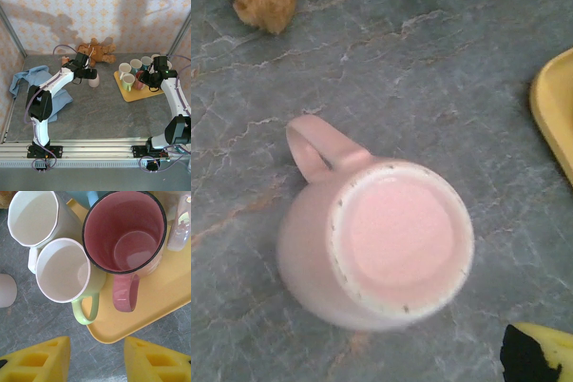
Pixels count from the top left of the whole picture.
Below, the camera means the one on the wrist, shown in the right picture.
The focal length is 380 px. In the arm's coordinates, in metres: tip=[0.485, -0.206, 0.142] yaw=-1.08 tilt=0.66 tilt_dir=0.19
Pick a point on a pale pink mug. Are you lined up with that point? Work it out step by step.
Pale pink mug: pixel (375, 248)
Spot straight below the gripper: (287, 303)
Offset right in the picture ≈ 0.020 m
Offset up in the picture ≈ 0.025 m
Picture right, in the arm's axes = (cos(yaw), sin(yaw)) = (cos(-1.08), sin(-1.08)) = (0.471, -0.882)
Picture up, in the arm's axes = (-sin(yaw), cos(yaw)) = (0.882, 0.471)
Move = offset right * picture right + offset up * picture up = 0.020 * (0.471, -0.882) + 0.025 * (0.882, 0.471) = (0.031, -0.006) m
New position = tip + move = (0.485, -0.206) + (0.031, -0.006) = (0.516, -0.212) m
Distance to move = sqrt(0.031^2 + (-0.006)^2) = 0.032 m
Lined up (within 0.02 m)? 0.032 >= 0.02, so no
